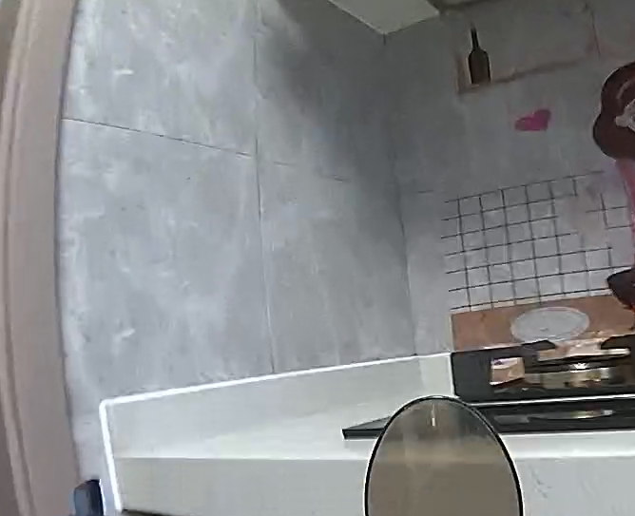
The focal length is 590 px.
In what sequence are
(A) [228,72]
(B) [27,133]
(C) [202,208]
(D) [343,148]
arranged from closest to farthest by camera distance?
(B) [27,133] < (C) [202,208] < (A) [228,72] < (D) [343,148]

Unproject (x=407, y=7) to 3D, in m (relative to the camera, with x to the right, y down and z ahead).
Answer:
(0.137, -0.465, 0.996)

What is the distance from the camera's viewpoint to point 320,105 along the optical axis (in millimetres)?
903

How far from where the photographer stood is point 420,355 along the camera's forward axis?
3.233 feet

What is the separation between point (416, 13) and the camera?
1018 mm

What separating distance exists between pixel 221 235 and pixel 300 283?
148 mm

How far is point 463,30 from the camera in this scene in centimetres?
98.4

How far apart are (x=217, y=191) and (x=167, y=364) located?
0.219 m

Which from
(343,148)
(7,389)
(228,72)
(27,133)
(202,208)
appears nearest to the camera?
(7,389)

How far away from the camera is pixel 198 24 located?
0.725 m

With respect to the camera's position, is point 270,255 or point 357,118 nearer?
point 270,255

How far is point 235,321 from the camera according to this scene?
0.695 metres

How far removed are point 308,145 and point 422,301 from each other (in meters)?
0.336

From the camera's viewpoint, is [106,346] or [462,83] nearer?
[106,346]

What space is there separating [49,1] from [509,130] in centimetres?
70.4

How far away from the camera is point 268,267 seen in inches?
29.77

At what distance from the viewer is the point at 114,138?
60.7cm

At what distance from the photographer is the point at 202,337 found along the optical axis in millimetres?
649

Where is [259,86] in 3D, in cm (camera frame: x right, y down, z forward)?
(-8.9, -24.2, 80.0)

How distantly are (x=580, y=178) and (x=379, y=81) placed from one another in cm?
41.6

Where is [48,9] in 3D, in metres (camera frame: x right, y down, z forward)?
(-0.297, -0.281, 0.544)

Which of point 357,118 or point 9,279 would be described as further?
point 357,118

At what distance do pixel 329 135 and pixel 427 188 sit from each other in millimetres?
208
